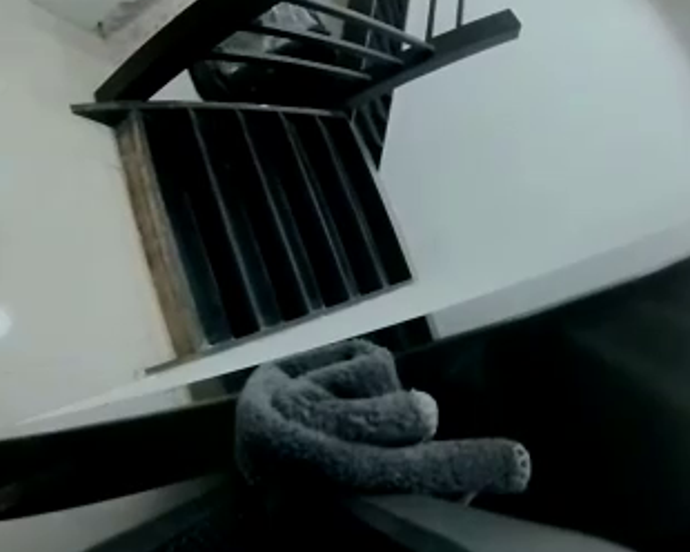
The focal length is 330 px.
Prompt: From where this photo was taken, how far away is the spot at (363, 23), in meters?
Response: That's 1.525 m.

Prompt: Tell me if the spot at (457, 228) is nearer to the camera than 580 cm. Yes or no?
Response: Yes

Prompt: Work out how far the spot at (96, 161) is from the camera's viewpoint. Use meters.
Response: 1.146 m.

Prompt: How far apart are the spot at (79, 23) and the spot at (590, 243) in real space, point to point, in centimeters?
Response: roughly 389.7 cm

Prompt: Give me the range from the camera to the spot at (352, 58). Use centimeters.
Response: 202.4 cm, roughly.

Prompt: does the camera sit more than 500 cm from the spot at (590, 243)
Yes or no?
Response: No

